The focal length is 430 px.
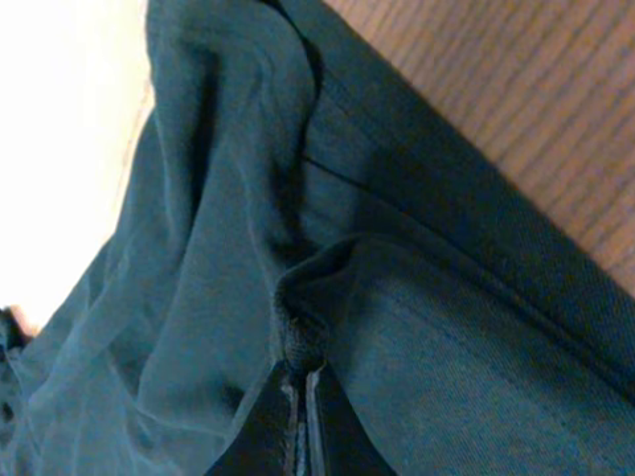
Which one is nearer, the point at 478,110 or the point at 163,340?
the point at 478,110

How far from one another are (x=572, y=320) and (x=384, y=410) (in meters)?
0.061

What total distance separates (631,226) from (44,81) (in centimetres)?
32.7

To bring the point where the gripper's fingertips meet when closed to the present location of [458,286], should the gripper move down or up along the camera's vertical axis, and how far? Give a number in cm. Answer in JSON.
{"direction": "up", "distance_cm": 2.1}

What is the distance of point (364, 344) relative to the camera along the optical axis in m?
0.134

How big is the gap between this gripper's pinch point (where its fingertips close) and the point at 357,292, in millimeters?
44

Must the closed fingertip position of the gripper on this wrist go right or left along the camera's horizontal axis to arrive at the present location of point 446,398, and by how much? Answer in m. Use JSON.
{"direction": "right", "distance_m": 0.040}

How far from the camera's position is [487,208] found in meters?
0.113

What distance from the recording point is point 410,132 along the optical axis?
0.404 ft

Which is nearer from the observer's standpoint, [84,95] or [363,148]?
[363,148]

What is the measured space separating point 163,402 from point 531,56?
19.4 cm

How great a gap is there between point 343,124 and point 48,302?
0.946 ft

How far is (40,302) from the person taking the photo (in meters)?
0.325

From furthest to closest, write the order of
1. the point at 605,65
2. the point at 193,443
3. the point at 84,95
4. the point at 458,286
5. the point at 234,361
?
the point at 84,95 → the point at 193,443 → the point at 234,361 → the point at 458,286 → the point at 605,65

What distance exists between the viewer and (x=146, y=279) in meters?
0.198

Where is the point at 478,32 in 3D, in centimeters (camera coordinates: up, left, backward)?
(5.3, -4.1, -11.1)

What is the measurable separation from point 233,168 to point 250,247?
29 mm

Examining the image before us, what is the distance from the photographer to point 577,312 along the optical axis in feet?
0.337

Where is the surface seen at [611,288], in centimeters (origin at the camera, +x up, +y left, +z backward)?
(-1.1, -6.6, -9.8)

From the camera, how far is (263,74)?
5.69 inches

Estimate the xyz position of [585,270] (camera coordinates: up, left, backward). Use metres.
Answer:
(-0.008, -0.062, -0.101)

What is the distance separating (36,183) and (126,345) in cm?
16.4

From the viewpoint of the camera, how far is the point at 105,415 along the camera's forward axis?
0.847 feet

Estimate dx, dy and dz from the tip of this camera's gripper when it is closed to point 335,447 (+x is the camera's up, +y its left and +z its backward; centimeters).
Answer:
(0.6, -0.6, 3.6)

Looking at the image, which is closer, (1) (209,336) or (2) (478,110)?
(2) (478,110)

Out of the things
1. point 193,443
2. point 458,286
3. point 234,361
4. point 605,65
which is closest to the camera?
point 605,65

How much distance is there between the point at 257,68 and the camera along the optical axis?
0.146 metres
